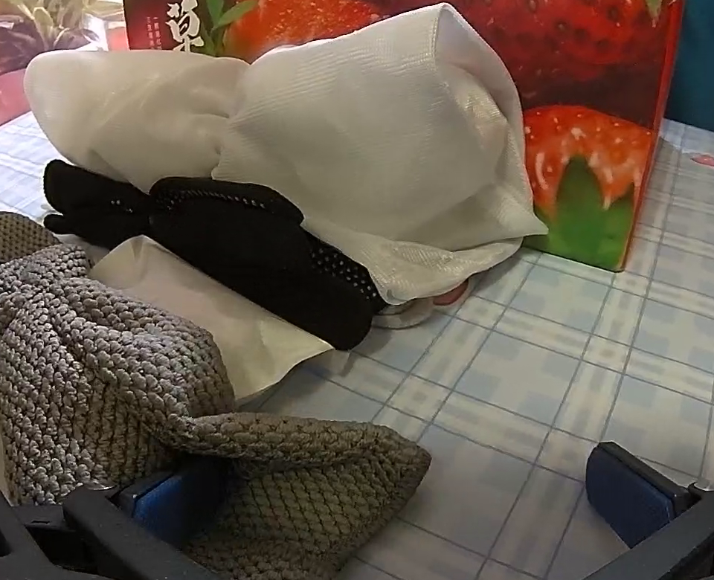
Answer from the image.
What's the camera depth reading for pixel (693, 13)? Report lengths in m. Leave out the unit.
0.395

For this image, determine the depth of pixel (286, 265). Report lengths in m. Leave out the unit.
0.188

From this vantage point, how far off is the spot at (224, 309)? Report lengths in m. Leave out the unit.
0.186

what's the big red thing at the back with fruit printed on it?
it looks like a cardboard box with strawberries pictured on it.

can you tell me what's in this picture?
a robot gripper is over a table with a blue and white plaid cover, where a grey textured cloth, a black glove-like item with small dots, and some white fabric lie in front of a strawberry box.

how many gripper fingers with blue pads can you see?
there are two gripper fingers with blue pads.

